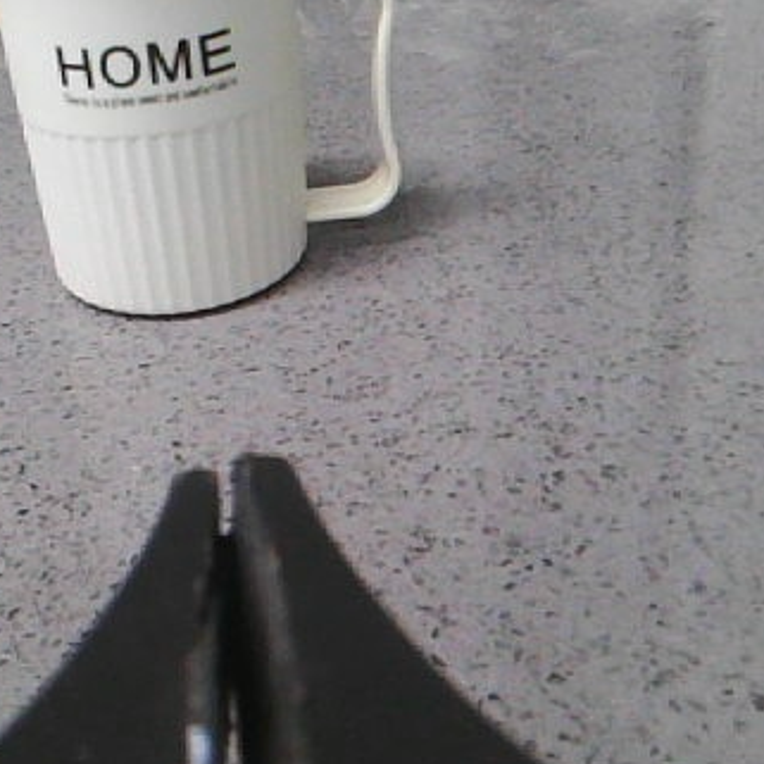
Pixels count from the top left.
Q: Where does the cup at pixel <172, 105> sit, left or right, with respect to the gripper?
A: Easy: left.
